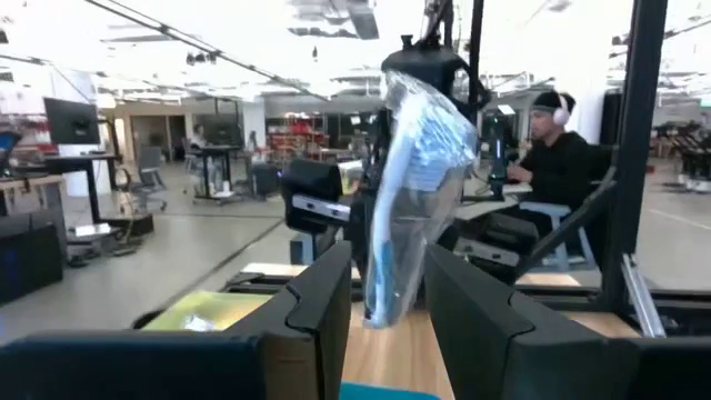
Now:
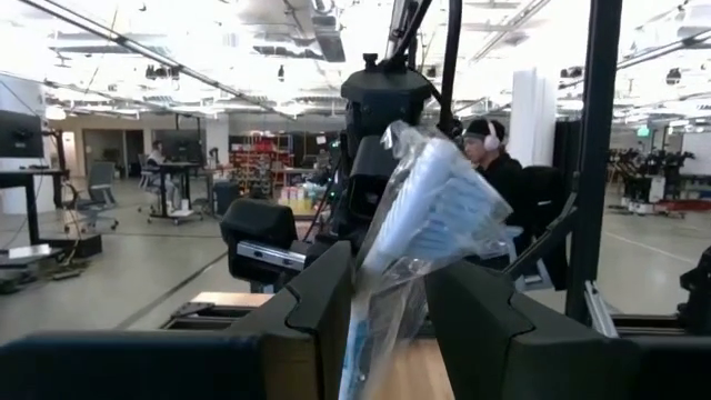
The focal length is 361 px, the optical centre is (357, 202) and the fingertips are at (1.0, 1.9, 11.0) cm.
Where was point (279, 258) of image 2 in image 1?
[329, 209]
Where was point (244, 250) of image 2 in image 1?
[299, 202]
